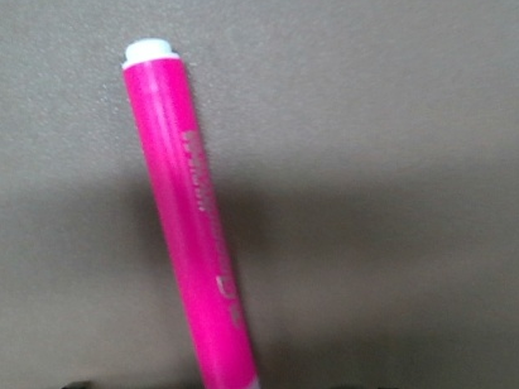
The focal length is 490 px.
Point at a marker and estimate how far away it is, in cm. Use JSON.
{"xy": [191, 235], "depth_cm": 12.7}
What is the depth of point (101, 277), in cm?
14.0
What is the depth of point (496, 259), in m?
0.146
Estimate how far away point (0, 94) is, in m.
0.129
